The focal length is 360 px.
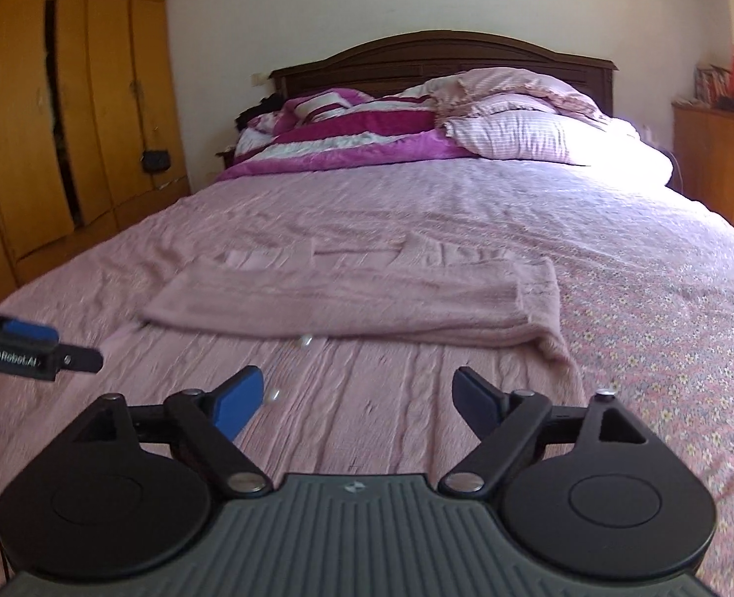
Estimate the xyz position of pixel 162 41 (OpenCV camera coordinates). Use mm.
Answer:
(-1573, -1971, 1987)

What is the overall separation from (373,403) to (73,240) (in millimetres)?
2241

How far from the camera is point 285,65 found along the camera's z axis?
81.38 inches

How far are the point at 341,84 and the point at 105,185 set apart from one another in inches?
65.10

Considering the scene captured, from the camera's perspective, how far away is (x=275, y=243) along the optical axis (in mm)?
587

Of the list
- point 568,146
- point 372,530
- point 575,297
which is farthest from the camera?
point 568,146

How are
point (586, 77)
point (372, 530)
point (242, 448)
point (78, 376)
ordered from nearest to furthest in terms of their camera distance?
1. point (372, 530)
2. point (242, 448)
3. point (78, 376)
4. point (586, 77)

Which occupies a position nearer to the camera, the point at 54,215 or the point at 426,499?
the point at 426,499

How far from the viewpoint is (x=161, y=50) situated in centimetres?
201.3

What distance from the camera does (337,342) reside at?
321 millimetres

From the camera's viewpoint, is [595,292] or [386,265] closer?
[595,292]

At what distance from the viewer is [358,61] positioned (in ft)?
6.310

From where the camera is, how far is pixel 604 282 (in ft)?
1.242

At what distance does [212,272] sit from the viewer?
0.465 meters

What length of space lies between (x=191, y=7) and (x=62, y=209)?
1.804 metres

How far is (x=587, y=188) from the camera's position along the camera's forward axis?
828mm

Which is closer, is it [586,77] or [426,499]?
[426,499]

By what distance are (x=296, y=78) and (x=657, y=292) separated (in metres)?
2.374

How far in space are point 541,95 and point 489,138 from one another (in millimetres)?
365

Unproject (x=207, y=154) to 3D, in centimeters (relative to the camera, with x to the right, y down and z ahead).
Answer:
(-123.6, -111.5, 251.2)

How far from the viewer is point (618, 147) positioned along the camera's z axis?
108.6 centimetres

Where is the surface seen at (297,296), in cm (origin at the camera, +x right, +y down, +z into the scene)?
(-7.1, -0.2, 37.6)

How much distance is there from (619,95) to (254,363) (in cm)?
255.5
